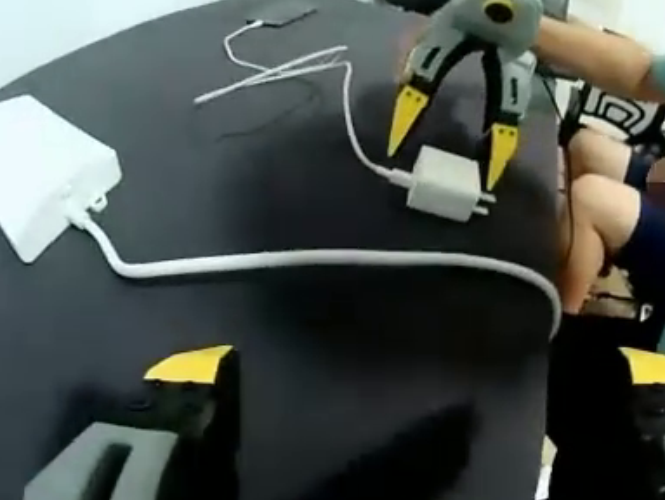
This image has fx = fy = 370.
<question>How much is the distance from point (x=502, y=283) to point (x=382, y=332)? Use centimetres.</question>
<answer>8.6 cm.</answer>
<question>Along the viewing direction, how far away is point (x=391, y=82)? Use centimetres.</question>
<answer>40.0 cm.</answer>
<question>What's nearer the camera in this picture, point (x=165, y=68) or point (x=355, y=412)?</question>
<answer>Point (x=355, y=412).</answer>
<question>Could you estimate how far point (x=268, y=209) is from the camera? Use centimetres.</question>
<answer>23.8 cm.</answer>
